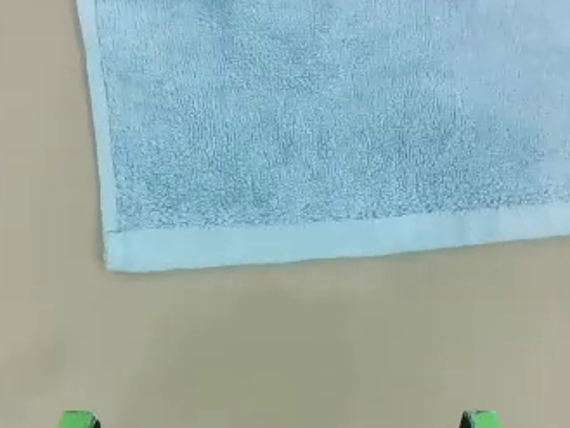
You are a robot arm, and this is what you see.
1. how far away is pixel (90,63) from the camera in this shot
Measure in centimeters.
~25.3 cm
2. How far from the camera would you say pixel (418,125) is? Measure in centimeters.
~28.5 cm
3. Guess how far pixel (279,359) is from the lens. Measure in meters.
~0.303 m
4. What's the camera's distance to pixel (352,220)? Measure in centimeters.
~29.1 cm
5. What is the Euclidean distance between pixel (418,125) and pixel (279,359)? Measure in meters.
~0.131 m
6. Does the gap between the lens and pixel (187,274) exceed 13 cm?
yes
